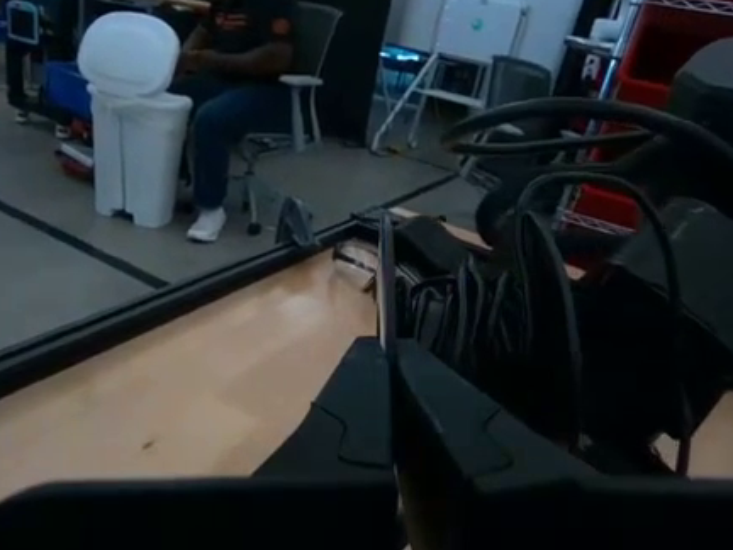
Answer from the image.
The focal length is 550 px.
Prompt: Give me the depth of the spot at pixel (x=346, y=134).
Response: 465.3 cm

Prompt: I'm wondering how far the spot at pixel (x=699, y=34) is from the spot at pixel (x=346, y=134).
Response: 335.1 cm

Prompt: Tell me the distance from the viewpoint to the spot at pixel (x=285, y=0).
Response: 250.3 cm

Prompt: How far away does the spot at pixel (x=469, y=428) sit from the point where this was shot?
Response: 6.9 cm

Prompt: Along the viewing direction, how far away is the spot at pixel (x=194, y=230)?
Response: 249.1 cm

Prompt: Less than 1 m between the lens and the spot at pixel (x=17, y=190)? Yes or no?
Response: no

